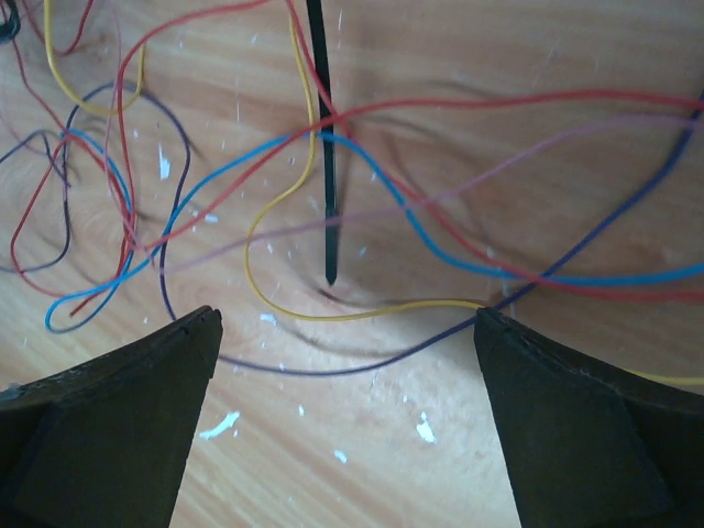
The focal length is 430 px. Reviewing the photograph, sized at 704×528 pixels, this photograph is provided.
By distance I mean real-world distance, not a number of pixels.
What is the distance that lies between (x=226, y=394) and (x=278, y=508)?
6.1 centimetres

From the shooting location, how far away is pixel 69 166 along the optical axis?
0.26 m

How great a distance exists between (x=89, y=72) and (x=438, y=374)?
0.25 metres

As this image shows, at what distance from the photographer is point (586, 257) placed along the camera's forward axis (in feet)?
0.44

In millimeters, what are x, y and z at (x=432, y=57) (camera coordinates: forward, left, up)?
(151, -30, 72)

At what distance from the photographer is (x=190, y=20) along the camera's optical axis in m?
0.20

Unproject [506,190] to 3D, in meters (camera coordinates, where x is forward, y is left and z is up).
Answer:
(0.144, -0.053, 0.024)

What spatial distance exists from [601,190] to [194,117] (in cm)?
17.8

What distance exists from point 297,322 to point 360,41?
11.8cm

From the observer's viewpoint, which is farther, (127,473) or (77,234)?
(77,234)

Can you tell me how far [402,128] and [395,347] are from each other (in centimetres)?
8.4

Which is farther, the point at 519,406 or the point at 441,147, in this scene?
the point at 441,147

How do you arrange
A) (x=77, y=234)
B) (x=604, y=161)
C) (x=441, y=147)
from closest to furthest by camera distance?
1. (x=604, y=161)
2. (x=441, y=147)
3. (x=77, y=234)

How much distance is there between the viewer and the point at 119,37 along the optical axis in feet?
0.75

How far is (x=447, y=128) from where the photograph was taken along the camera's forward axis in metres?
0.15

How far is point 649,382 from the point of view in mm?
80

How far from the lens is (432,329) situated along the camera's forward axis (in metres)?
0.16

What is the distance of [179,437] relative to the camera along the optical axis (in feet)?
0.37

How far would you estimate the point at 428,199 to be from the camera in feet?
0.52

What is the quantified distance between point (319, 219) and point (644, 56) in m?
0.12

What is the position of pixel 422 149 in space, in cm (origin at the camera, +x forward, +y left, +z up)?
(15.6, -2.7, 4.1)

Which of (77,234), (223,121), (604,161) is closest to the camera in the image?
(604,161)

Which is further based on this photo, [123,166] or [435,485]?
[123,166]
